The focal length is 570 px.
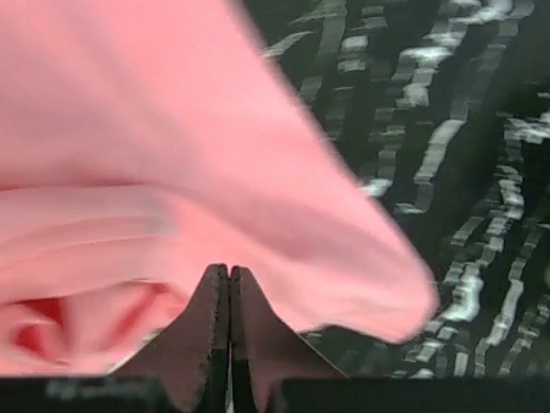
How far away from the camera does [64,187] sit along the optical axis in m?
0.187

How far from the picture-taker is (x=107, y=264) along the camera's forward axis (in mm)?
196

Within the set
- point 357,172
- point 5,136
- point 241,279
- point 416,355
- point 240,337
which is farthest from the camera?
point 416,355

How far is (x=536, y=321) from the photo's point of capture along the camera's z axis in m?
0.454

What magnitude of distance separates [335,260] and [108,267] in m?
0.108

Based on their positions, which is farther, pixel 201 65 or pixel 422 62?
pixel 422 62

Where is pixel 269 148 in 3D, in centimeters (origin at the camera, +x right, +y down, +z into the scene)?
(-0.3, -2.7, 26.6)

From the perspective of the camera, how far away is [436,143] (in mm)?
356

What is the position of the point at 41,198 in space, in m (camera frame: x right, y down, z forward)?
(-0.075, -0.003, 0.177)

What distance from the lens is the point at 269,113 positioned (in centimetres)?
26.9

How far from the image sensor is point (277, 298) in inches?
9.69

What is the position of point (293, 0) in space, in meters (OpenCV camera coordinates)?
(0.009, -0.101, 0.279)

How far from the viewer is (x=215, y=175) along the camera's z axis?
24.3cm

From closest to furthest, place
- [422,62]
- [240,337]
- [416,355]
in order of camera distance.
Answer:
[240,337] → [422,62] → [416,355]

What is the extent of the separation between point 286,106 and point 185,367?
0.210 metres

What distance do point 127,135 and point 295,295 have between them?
0.099 metres

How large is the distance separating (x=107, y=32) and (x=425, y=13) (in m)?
0.206

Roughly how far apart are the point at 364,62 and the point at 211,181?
0.124 m

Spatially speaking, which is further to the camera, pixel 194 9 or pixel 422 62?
pixel 422 62

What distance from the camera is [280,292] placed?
24.4cm

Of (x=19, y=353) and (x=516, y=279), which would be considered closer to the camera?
(x=19, y=353)

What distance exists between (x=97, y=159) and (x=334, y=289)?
0.390 feet

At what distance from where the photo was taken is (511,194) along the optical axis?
0.412 m
